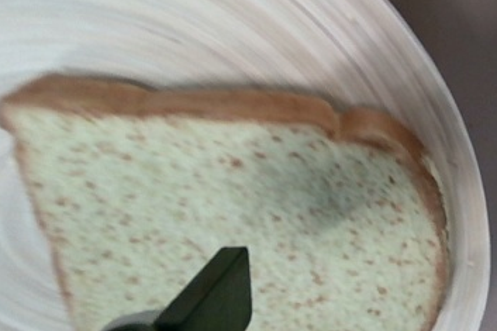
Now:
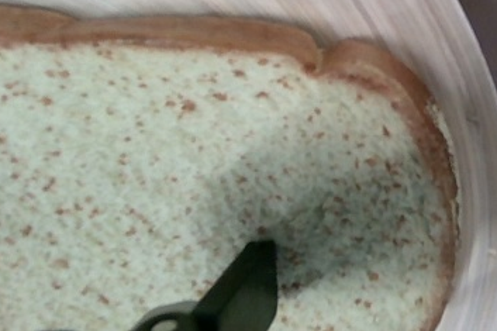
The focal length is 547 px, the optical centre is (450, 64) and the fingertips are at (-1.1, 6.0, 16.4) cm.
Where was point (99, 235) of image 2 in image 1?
[162, 260]
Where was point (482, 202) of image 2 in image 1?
[462, 225]
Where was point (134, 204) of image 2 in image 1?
[191, 237]
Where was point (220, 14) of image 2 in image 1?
[257, 84]
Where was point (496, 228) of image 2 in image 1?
[473, 245]
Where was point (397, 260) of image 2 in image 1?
[400, 277]
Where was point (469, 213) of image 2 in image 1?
[455, 236]
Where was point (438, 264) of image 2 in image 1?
[433, 279]
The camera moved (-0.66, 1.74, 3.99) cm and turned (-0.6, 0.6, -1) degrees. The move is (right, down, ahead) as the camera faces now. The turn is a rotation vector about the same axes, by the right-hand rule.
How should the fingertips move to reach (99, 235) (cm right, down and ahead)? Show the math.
Same point in image 1: (162, 260)
Lens distortion: small
Corrected for the turn = (162, 260) rotated by (0.6, -0.6, 1) degrees = (152, 250)
Shift in x = 152 − 99 = 53 px
Pixels from centre = 152 − 450 = -298 px
Depth = (focal length × move right − pixels from centre × move ahead) / shift = (547 × (-0.66) − (-298) × 3.99) / 53 = (-361.02 − (-1189.02)) / 53 = 828 / 53 = 15.6 cm
Right of the camera ≈ -10.1 cm
Down from the camera ≈ 5.0 cm
From the fingertips = (right, down, depth) − fingertips = (-10.1, 5.0, 15.6) − (-1.1, 6.0, 16.4) = (-9.0, -1.0, -0.8) cm
Would the fingertips close on that exact spot? no
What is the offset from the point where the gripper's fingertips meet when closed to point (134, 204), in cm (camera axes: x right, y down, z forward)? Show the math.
Same point in image 1: (191, 237)
Lens distortion: small
Corrected for the turn = (191, 237) rotated by (0.6, -0.6, 1) degrees = (182, 227)
Shift in x = 182 − 134 = 48 px
Pixels from centre = 182 − 450 = -268 px
Depth = (focal length × move right − pixels from centre × move ahead) / shift = (547 × (-0.66) − (-268) × 3.99) / 48 = (-361.02 − (-1069.32)) / 48 = 708.3 / 48 = 14.8 cm
Right of the camera = (x − centre x) × depth / focal length = (134 − 450) × 14.8 / 547 = -8.5 cm
Down from the camera = (y − centre y) × depth / focal length = (204 − 64) × 14.8 / 547 = 3.8 cm
From the fingertips = (right, down, depth) − fingertips = (-8.5, 3.8, 14.8) − (-1.1, 6.0, 16.4) = (-7.4, -2.2, -1.6) cm
Would the fingertips close on that exact spot? no
